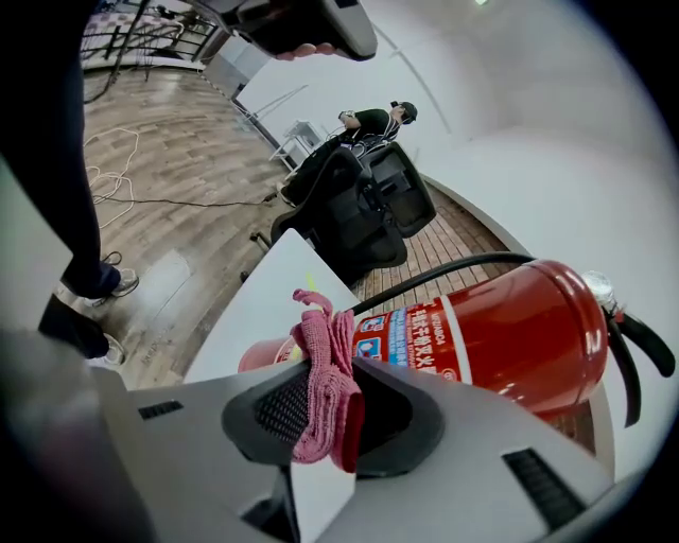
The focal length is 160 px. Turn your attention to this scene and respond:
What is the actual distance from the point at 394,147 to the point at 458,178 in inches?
38.88

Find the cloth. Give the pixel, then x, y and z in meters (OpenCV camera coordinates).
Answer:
[327,377], at (-0.005, 0.058, 0.086)

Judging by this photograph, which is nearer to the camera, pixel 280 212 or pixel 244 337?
pixel 244 337

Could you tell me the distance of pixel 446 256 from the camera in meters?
0.782

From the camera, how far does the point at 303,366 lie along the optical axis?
9.0 cm

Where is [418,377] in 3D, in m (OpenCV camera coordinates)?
(0.044, 0.051, 0.071)

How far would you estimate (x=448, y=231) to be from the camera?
2.900 ft

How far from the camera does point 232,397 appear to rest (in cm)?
5.1

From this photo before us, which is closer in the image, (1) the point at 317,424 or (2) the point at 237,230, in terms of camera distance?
(1) the point at 317,424

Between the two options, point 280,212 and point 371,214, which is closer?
point 371,214

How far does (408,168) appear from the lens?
392 millimetres

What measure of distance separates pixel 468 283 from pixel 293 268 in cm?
73.7

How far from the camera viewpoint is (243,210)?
3.928 ft

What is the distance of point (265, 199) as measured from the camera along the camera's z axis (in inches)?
57.23

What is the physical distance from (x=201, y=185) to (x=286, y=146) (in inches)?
59.04

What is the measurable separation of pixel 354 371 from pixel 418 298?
0.748 meters

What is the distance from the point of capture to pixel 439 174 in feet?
3.813

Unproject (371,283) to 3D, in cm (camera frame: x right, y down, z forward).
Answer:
(23.7, 2.9, 102.2)

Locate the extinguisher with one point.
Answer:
[509, 329]
